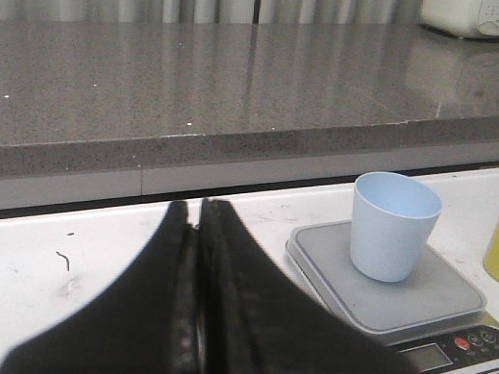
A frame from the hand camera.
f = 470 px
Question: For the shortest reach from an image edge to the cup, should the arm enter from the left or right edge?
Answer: Right

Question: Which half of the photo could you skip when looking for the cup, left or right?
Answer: Left

